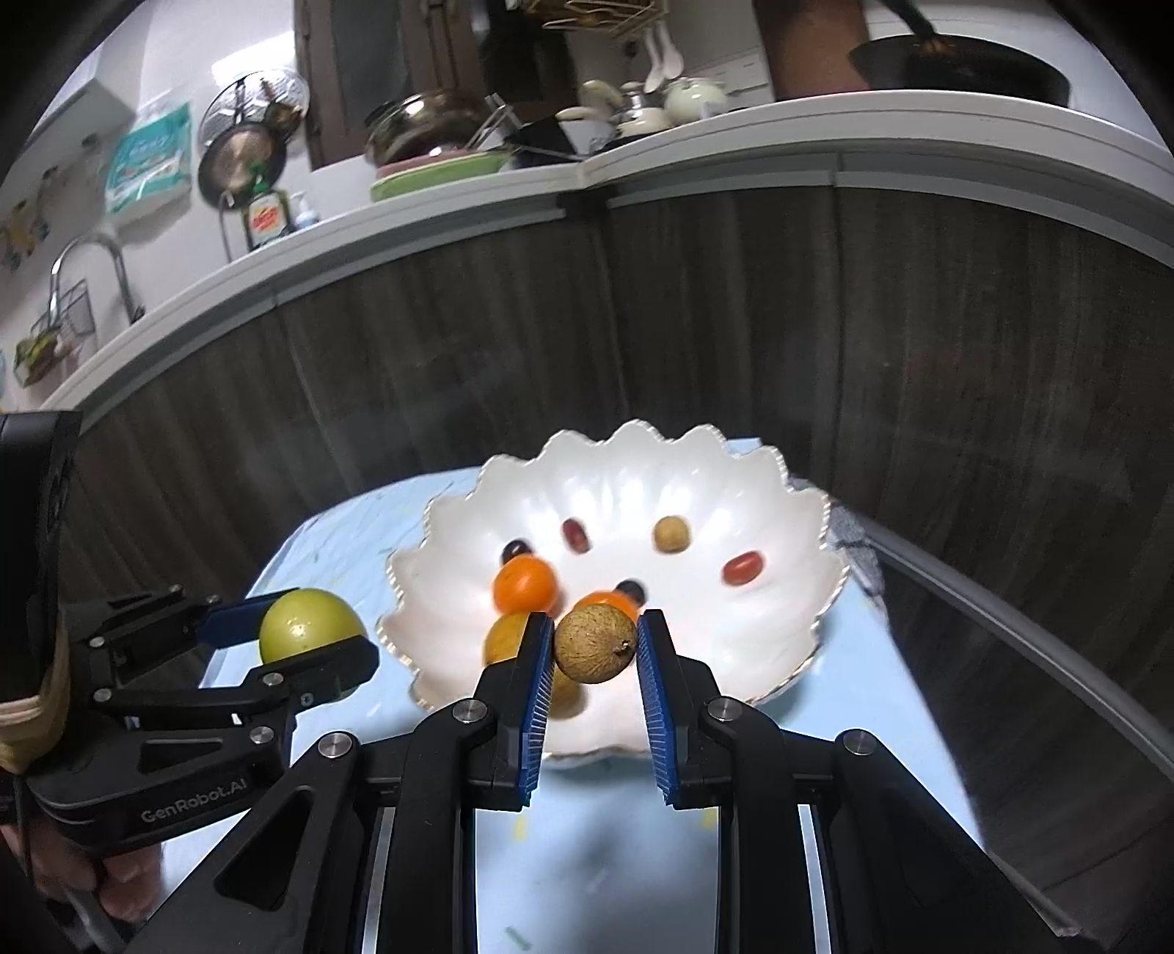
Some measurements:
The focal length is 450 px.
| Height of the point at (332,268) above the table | 27.5 centimeters |
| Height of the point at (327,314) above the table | 22.2 centimeters |
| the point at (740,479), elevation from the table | 4.0 centimeters |
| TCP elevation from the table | 13.2 centimeters |
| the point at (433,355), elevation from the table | 11.5 centimeters |
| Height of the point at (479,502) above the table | 4.8 centimeters |
